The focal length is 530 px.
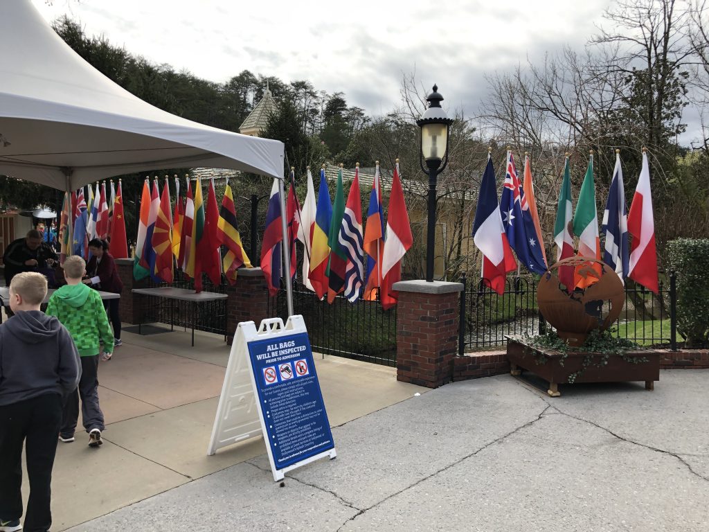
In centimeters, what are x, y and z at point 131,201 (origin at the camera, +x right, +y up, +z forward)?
(-769, 221, 1822)

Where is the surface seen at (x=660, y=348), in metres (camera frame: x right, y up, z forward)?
(4.81, -1.29, 8.30)

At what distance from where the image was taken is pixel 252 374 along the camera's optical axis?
13.3 feet

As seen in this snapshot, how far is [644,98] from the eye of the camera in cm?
1864

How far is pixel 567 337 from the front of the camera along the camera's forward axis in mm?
6375

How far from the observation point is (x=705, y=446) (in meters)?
4.77

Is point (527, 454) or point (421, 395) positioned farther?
point (421, 395)

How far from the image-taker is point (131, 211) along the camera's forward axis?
19453 millimetres

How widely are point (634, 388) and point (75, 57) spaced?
8.13 meters

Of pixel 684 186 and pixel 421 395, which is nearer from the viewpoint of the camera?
pixel 421 395

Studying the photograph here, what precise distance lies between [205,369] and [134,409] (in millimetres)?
1705

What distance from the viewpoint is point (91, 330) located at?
4488 millimetres

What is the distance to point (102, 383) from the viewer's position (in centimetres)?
645

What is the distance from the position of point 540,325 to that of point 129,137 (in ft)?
20.0

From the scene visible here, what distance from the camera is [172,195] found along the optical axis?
64.6 ft

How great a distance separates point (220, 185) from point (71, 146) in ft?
34.3

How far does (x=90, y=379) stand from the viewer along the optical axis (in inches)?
179

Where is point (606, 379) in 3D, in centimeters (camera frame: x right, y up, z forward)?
(298, -135, 625)

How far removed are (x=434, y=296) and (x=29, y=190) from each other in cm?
1843

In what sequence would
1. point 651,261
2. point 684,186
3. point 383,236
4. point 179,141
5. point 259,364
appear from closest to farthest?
point 259,364, point 179,141, point 651,261, point 383,236, point 684,186

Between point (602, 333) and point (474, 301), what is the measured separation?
7.18m

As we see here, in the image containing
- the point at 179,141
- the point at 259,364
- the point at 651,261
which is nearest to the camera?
the point at 259,364

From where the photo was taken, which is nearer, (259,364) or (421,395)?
(259,364)
